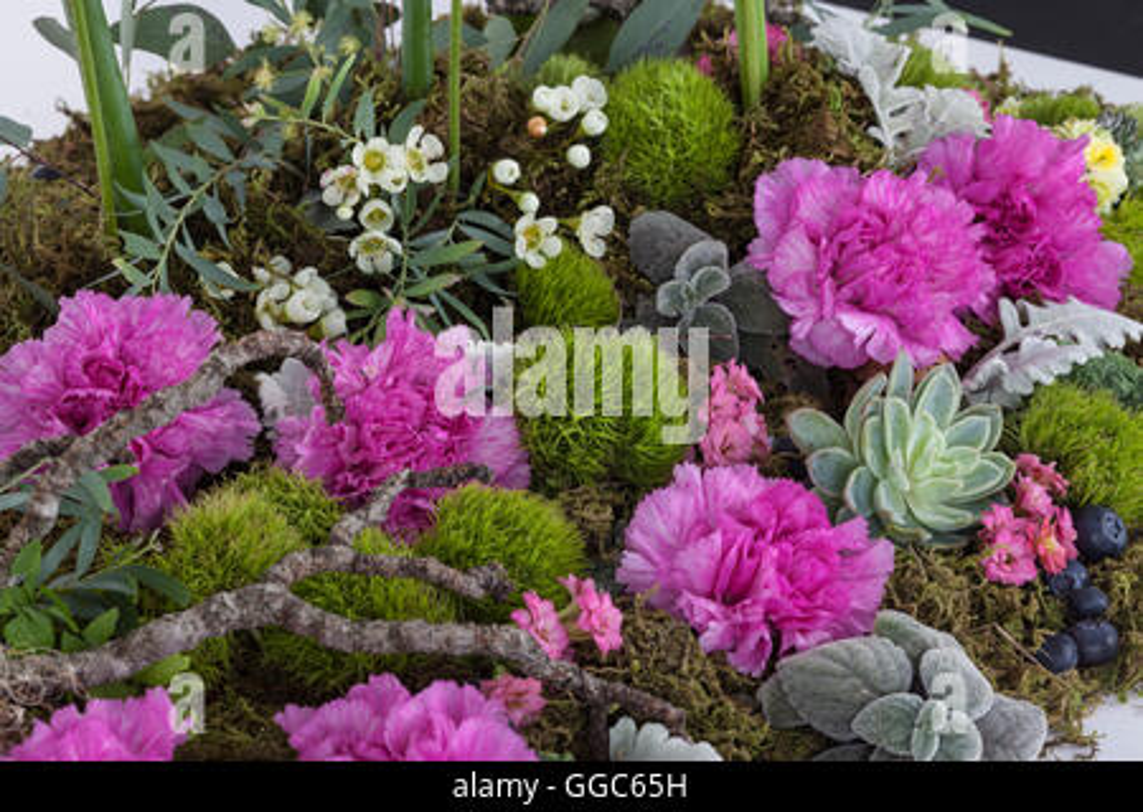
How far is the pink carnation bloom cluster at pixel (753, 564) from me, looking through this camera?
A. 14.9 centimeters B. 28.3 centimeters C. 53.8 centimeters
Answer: C. 53.8 centimeters
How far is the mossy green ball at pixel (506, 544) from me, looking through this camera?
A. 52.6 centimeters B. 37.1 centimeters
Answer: A. 52.6 centimeters
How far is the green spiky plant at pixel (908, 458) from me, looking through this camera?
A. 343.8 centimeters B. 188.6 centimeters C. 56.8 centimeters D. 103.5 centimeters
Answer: C. 56.8 centimeters
